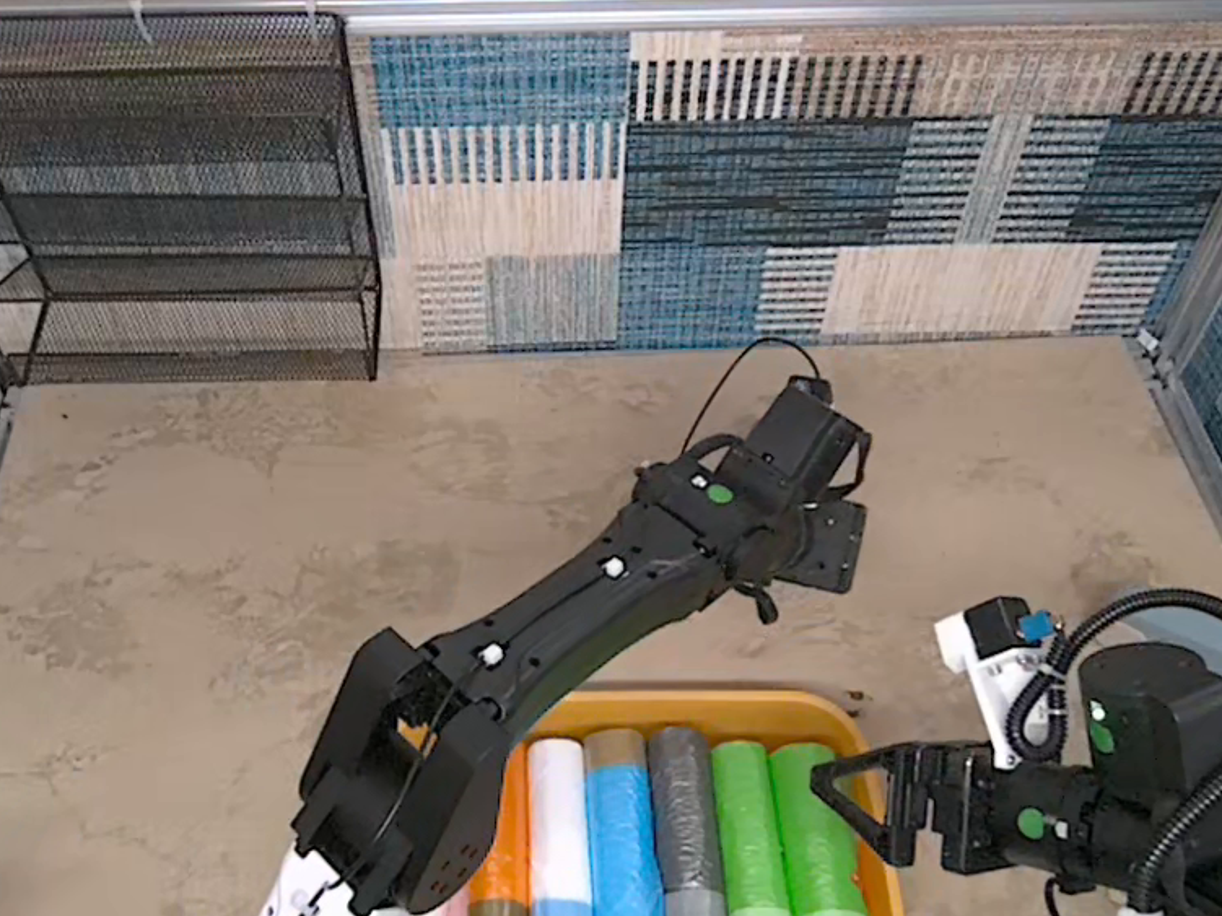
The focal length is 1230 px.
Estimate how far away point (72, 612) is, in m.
1.054
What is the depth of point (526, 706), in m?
0.623
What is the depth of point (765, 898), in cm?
81.0
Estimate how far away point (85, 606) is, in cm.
105.7
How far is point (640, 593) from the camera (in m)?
0.683
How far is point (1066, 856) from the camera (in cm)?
63.2
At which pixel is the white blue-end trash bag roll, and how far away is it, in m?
(558, 789), 0.862 m
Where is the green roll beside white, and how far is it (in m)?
(759, 903), 0.806 m
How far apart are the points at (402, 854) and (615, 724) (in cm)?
30.7
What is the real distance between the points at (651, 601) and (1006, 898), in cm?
41.6
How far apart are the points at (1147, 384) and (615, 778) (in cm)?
71.5
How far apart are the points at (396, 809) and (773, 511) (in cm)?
29.9
